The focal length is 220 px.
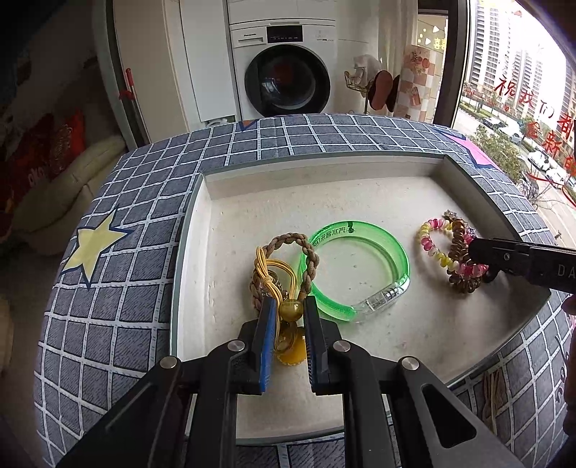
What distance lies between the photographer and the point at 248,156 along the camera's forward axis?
27.6cm

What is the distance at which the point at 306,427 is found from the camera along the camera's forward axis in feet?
0.307

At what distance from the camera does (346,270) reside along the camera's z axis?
156mm

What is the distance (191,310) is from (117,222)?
184mm

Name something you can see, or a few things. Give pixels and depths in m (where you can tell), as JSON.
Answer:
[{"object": "shallow cream tray", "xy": [324, 187], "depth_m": 0.217}, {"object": "brown braided bracelet", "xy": [310, 252]}, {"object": "sofa", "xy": [61, 194]}, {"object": "green bangle", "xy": [360, 266]}, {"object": "washing machine", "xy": [284, 68], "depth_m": 0.897}, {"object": "amber bead", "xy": [291, 310], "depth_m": 0.113}]

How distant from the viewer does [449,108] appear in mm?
770

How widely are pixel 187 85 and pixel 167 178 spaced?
1106 mm

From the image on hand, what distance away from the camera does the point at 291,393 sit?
107mm

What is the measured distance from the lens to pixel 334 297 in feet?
0.471

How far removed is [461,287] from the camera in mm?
133

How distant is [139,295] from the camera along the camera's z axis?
15.2 centimetres

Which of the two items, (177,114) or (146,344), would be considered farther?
(177,114)

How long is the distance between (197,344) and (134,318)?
2.74 inches

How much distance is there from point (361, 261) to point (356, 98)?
1.409 metres

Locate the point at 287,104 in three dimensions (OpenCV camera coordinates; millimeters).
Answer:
(-18, -794, 1066)

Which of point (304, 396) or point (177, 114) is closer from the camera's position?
point (304, 396)

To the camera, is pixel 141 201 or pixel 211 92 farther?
pixel 211 92

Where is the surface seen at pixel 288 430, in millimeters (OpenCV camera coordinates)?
(-1, 103, 93)
